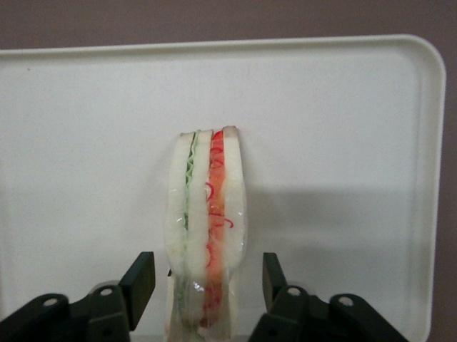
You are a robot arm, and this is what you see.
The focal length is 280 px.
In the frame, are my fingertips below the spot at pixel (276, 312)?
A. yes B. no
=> B.
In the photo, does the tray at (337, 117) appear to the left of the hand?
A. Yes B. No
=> B.
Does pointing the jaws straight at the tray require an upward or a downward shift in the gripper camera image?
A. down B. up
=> B.
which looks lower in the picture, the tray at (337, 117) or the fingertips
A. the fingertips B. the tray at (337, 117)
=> A.
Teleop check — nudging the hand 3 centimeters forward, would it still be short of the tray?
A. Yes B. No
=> A.
